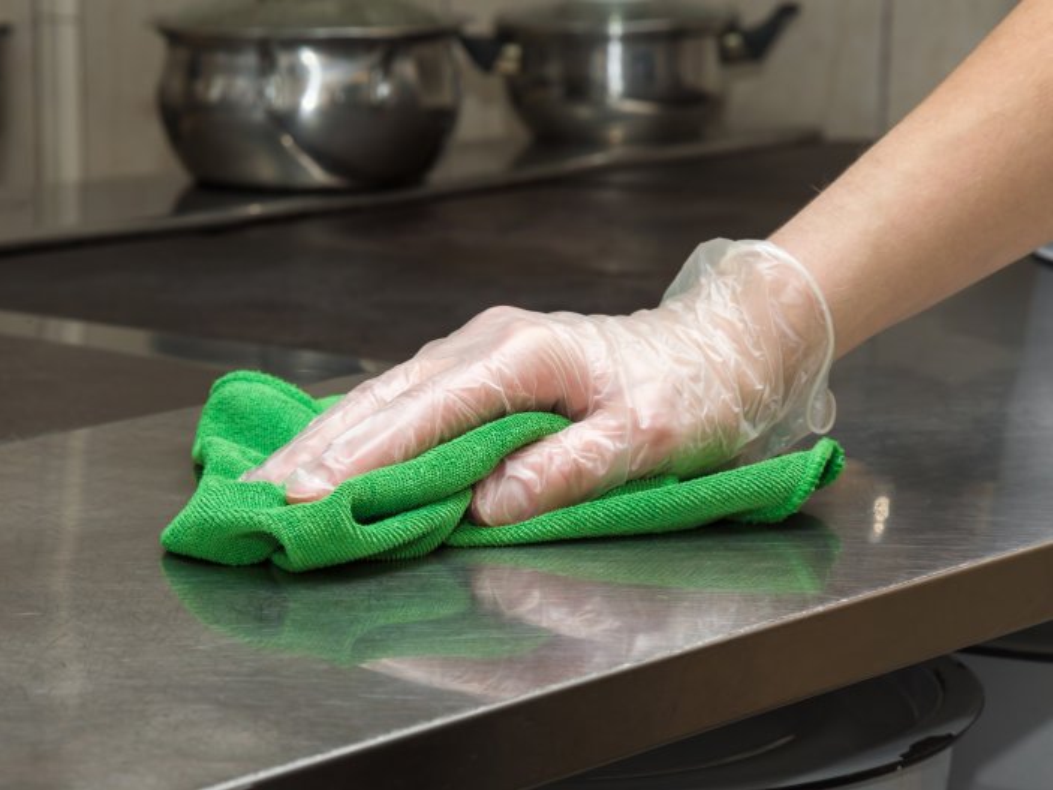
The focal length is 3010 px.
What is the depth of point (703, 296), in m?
1.062
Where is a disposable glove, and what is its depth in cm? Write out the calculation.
Location: (604, 384)
Endpoints: (244, 478), (833, 335)
Apparent size = sqrt((833 - 244)^2 + (478 - 335)^2) = 606 px
Actual size: about 20.6 cm
Depth = focal length * actual size / apparent size = 3010 * 20.6 / 606 = 102.3 cm
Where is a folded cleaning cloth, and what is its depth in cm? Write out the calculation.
Location: (430, 492)
Endpoints: (196, 492), (832, 480)
Apparent size = sqrt((832 - 196)^2 + (492 - 480)^2) = 636 px
Actual size: about 20.6 cm
Depth = focal length * actual size / apparent size = 3010 * 20.6 / 636 = 97.5 cm
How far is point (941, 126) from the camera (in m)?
1.091
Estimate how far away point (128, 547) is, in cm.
97.8
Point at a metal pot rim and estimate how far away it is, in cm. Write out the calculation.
Location: (306, 33)
Endpoints: (159, 30), (459, 30)
Apparent size = 459 - 159 = 300 px
Actual size: about 18.3 cm
Depth = focal length * actual size / apparent size = 3010 * 18.3 / 300 = 183.6 cm
